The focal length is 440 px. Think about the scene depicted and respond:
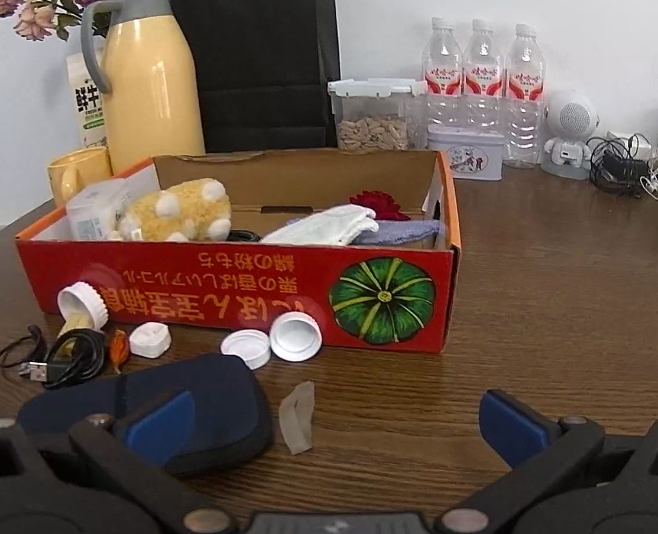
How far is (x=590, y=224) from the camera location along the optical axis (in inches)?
16.87

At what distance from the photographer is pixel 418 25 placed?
0.61 meters

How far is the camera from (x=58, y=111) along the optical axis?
829 millimetres

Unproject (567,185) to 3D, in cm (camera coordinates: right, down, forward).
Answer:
(34.0, -12.1, 55.6)

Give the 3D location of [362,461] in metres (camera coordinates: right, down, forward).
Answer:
(0.015, 0.092, 0.194)

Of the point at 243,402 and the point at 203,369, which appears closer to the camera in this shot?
the point at 243,402

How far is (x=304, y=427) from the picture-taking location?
213mm

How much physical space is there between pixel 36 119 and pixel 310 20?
749 millimetres

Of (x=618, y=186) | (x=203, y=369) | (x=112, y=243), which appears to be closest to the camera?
(x=203, y=369)

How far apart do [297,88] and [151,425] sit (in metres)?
0.57

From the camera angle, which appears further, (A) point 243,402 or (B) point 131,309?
(B) point 131,309

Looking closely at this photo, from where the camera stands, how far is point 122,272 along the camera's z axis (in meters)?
0.27

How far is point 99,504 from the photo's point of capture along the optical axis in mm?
53

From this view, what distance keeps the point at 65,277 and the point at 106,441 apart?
26.7 centimetres

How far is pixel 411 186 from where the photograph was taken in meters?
0.44

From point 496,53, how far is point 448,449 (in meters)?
0.59

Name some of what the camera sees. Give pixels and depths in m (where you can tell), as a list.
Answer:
- tipped yellow bottle [81,311]: 0.285 m
- yellow plush toy [178,211]: 0.323 m
- black paper bag [261,51]: 0.580 m
- dark blue pouch [196,406]
- seed jar [373,116]: 0.567 m
- red cardboard box [232,285]: 0.261 m

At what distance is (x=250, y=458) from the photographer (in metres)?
0.20
